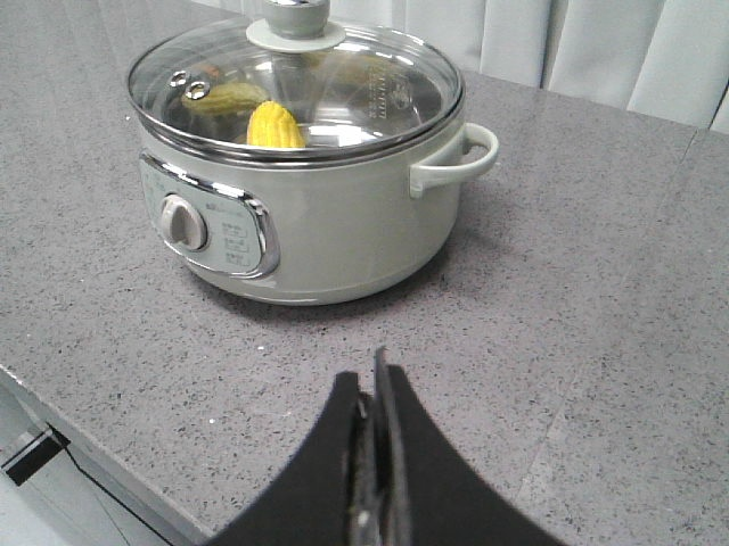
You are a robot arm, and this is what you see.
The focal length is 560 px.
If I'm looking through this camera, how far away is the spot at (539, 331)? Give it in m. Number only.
0.409
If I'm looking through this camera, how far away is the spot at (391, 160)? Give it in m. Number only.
0.345
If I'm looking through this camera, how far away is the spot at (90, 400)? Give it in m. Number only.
0.366
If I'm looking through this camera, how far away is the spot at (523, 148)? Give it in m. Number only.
0.611
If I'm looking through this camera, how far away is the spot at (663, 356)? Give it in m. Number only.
0.392
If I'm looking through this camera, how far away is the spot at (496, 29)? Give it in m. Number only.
0.705
